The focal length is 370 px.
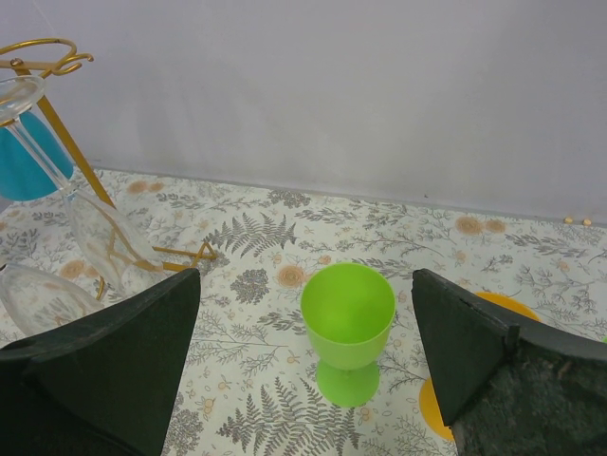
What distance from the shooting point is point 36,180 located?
0.378 meters

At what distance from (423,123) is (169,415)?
51.8 cm

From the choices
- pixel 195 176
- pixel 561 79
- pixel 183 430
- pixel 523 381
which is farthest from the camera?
pixel 195 176

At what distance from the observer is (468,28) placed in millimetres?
434

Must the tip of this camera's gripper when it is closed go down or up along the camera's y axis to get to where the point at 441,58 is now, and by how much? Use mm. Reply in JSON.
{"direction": "up", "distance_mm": 238}

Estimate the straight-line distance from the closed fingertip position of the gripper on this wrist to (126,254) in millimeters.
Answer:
302

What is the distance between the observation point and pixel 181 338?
5.06 inches

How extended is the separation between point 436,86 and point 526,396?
496 millimetres

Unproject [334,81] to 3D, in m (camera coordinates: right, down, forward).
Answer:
(0.039, -0.214, 0.525)

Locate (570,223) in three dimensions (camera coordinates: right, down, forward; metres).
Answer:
(0.419, -0.014, 0.584)

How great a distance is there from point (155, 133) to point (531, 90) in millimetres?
609

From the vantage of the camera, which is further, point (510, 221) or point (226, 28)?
point (510, 221)

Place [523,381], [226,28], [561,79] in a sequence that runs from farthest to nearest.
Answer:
[226,28], [561,79], [523,381]

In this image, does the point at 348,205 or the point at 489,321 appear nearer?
the point at 489,321

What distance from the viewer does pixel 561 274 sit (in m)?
0.512

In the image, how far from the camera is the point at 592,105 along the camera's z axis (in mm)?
461

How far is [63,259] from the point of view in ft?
2.008

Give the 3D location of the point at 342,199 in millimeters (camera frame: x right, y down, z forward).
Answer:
(63, -58, 652)

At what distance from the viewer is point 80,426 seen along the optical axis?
7.2 centimetres

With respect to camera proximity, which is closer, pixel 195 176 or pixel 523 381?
pixel 523 381

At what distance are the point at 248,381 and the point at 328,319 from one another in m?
0.149

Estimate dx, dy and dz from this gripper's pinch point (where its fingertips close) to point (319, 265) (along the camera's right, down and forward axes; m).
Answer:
(0.019, 0.031, 0.411)

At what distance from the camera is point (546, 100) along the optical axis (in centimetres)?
46.9

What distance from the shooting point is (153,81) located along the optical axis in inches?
23.70

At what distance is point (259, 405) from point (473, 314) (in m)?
0.392

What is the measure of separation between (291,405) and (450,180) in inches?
16.28

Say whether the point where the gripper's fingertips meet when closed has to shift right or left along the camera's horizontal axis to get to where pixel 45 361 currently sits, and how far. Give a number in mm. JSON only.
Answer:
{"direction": "left", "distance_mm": 44}
